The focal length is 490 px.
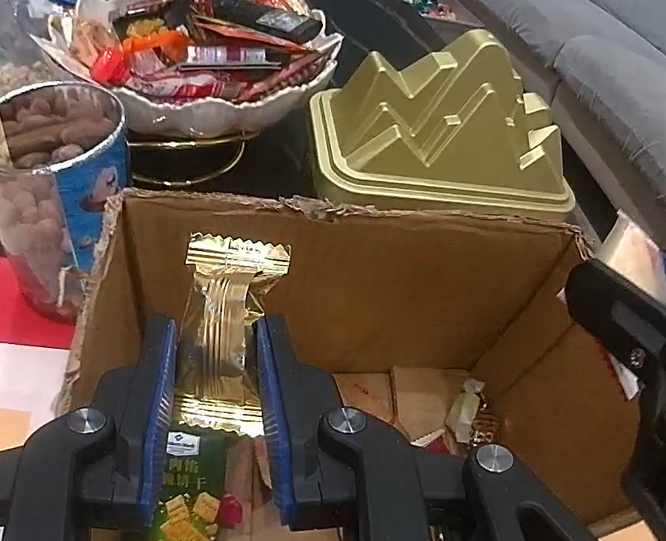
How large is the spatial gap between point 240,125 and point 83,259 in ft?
0.528

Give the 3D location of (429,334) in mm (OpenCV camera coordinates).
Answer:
(59, 39, 291)

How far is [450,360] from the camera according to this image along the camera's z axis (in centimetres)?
32.1

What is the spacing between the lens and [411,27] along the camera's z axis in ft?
2.610

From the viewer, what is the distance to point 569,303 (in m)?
0.134

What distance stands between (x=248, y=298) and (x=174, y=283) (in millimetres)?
117

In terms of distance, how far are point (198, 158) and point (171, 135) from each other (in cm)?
9.4

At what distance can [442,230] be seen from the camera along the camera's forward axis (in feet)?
0.727

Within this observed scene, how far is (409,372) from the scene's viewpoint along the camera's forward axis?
0.322 m

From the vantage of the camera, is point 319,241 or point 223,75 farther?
point 223,75

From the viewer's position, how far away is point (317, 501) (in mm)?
69

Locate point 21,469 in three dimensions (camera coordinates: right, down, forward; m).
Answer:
(-0.044, 0.032, 0.058)

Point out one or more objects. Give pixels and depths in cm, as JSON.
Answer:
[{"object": "open cardboard box", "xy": [301, 301], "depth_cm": 25.0}, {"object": "gold-wrapped snack packet", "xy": [221, 333], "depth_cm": 11.9}, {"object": "two-tier shell-shaped stand", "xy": [197, 119], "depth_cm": 33.0}, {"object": "green packet", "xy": [190, 508], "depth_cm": 21.0}, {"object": "gold mountain-shaped tin", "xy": [444, 142], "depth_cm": 30.6}]

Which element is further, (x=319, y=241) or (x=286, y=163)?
(x=286, y=163)

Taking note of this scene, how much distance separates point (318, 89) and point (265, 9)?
127 millimetres

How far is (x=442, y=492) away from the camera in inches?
2.89

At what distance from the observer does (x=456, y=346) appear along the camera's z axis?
308mm

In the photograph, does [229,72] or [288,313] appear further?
[229,72]
